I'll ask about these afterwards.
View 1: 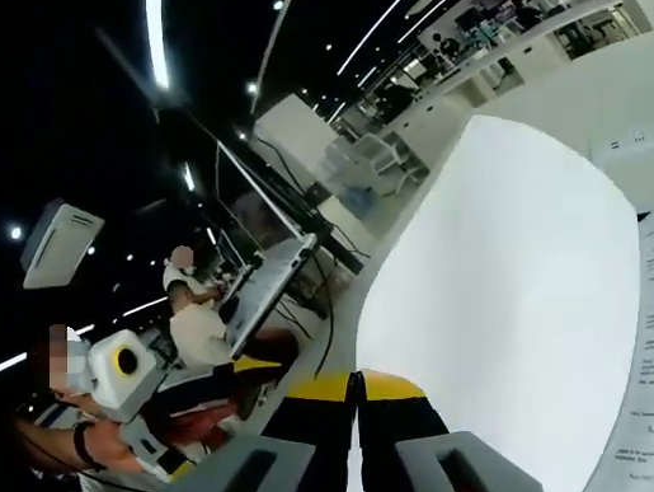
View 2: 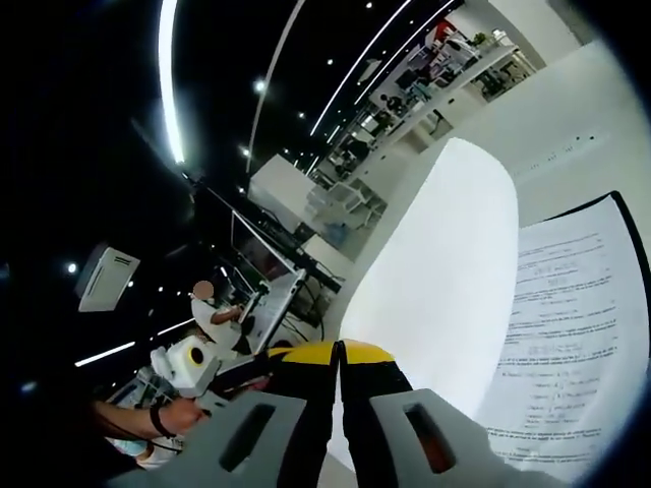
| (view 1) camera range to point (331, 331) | 1.5 feet |
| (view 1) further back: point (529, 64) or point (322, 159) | point (322, 159) |
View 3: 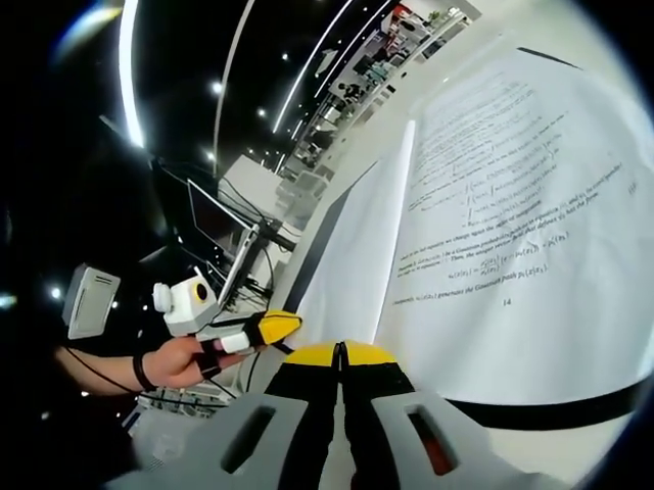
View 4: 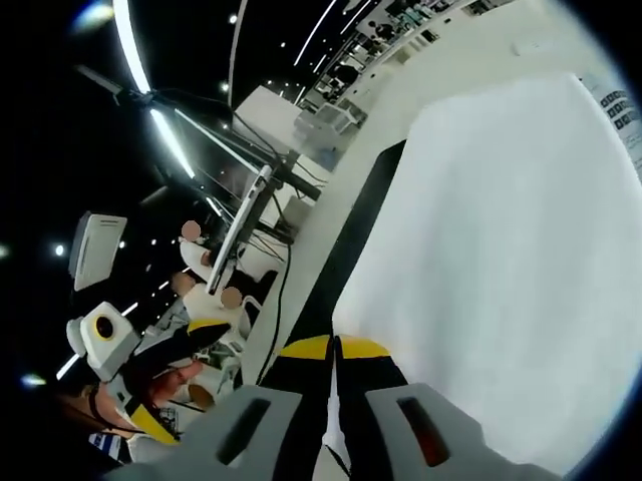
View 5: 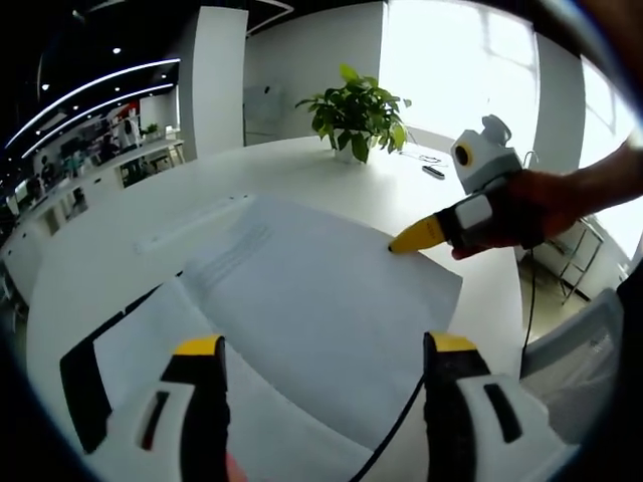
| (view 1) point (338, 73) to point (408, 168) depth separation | 4.5 feet |
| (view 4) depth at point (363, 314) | 0.5 feet |
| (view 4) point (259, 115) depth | 11.8 feet |
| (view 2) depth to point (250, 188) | 14.7 feet |
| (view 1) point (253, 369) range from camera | 0.7 feet |
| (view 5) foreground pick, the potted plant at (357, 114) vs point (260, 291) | point (260, 291) |
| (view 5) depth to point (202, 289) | 0.7 feet |
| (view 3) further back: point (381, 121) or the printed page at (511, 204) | point (381, 121) |
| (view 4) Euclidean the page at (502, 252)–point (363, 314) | 0.3 feet |
